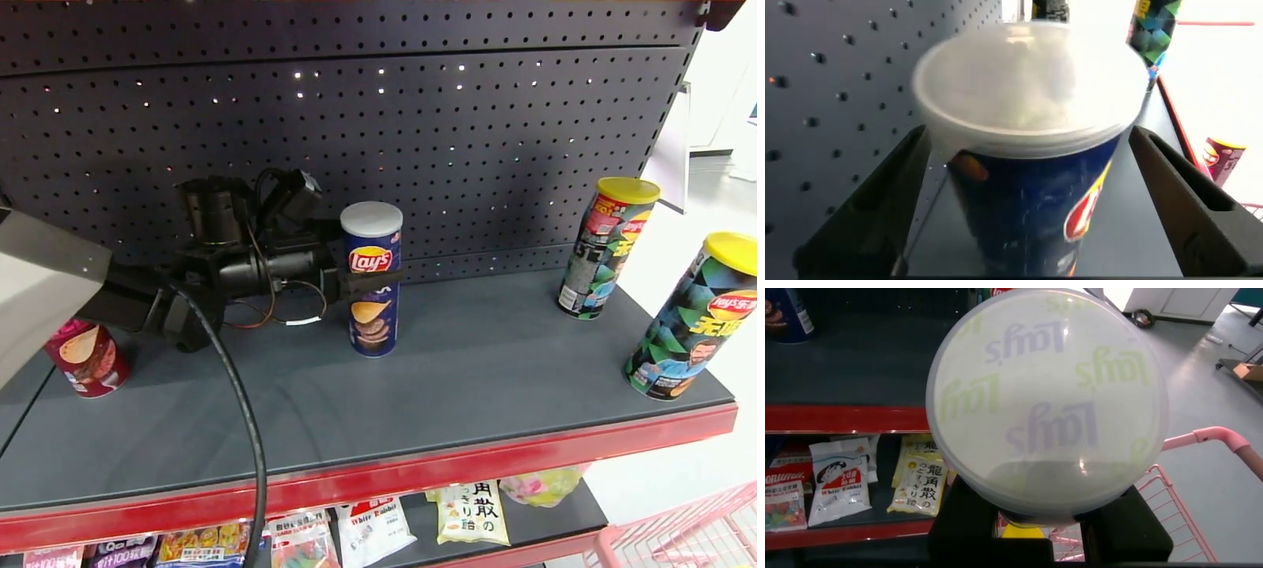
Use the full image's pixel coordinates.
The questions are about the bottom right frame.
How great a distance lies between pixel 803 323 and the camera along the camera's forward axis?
16.87 inches

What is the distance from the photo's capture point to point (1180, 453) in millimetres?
1712

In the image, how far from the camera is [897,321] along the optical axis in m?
0.535

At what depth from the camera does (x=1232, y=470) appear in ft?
5.531

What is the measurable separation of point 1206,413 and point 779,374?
101.73 inches

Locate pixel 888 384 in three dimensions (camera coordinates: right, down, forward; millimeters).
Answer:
(-183, -69, 390)

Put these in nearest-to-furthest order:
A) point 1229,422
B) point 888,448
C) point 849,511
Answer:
1. point 849,511
2. point 888,448
3. point 1229,422

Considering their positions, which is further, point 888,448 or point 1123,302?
point 1123,302

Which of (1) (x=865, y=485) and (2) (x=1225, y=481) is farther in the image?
(2) (x=1225, y=481)

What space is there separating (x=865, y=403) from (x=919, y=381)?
85mm

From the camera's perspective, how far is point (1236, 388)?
2.387 m

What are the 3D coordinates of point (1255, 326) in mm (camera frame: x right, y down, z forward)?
(3561, -1504, 3687)

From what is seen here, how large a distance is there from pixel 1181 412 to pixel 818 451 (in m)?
2.333

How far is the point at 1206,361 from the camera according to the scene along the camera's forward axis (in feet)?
8.772

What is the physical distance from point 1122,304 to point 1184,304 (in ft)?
3.241

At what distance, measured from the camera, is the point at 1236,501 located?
1.535 metres

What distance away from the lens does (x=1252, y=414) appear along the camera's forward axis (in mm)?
2161
